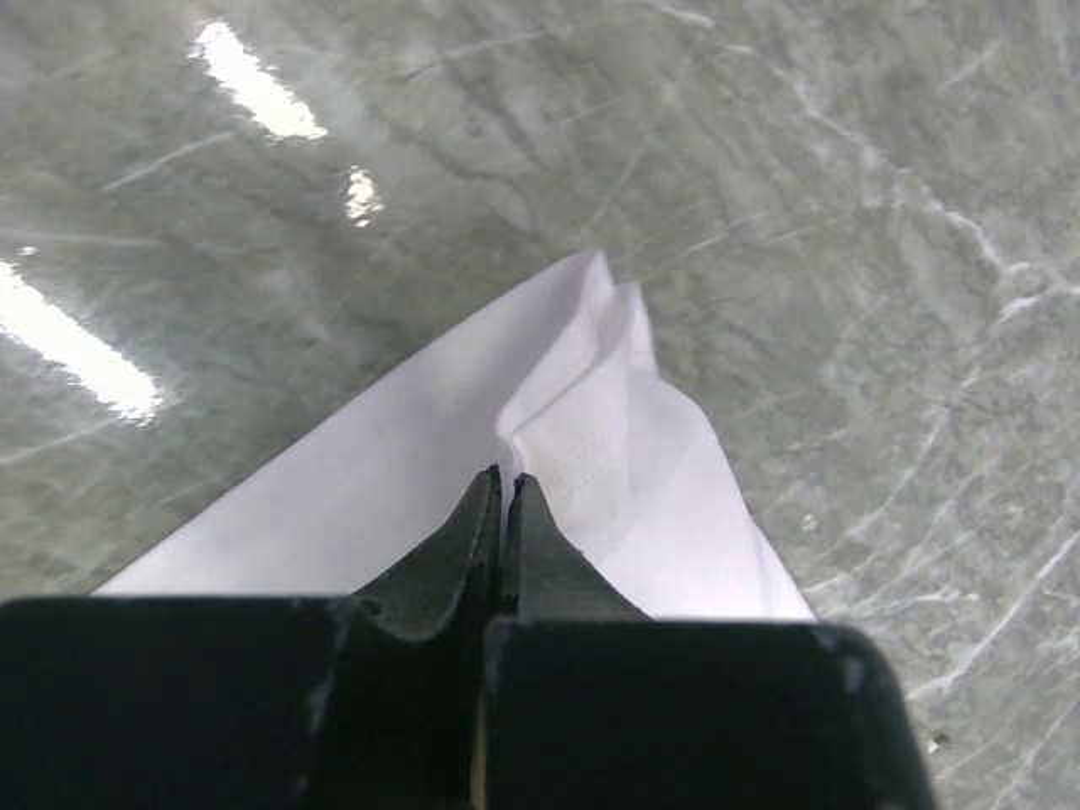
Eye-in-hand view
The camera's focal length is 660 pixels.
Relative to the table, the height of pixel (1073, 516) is 0.0 cm.
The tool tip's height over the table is 4.7 cm.
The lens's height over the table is 17.7 cm.
